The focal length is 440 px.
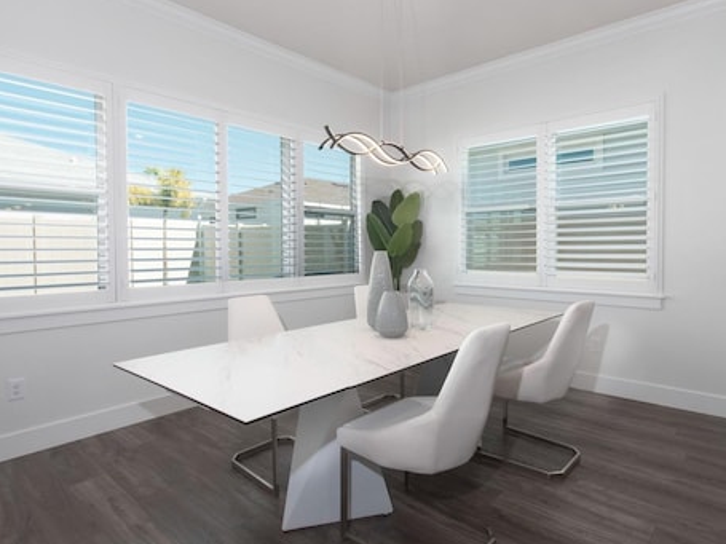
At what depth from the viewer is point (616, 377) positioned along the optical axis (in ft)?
11.9

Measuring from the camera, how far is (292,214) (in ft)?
14.2

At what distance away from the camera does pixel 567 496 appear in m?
2.23

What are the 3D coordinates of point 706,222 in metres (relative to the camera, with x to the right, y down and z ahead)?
(2.54, -0.37, 3.16)

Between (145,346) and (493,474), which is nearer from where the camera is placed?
(493,474)

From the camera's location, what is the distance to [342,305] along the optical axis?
4.77m

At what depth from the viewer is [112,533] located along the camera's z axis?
2043 millimetres

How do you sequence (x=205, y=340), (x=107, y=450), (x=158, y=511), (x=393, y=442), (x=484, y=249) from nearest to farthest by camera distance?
(x=393, y=442) < (x=158, y=511) < (x=107, y=450) < (x=205, y=340) < (x=484, y=249)

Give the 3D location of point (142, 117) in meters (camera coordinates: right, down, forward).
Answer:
(-1.60, -1.14, 3.28)

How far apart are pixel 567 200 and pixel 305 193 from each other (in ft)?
8.09

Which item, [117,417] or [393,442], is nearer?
[393,442]

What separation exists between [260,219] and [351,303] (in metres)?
1.41

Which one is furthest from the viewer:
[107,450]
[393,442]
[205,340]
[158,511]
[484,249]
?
[484,249]

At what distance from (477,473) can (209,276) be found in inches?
98.3

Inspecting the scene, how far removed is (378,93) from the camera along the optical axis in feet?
16.7

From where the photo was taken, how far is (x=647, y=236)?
343 centimetres

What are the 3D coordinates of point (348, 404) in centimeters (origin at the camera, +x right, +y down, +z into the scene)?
(-6, 62, 213)

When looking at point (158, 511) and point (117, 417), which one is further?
point (117, 417)

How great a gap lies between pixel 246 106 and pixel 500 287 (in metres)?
2.88

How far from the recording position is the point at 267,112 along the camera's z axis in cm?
402

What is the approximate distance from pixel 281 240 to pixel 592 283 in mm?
2826

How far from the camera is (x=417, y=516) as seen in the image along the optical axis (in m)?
2.11

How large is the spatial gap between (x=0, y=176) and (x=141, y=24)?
1.41 m
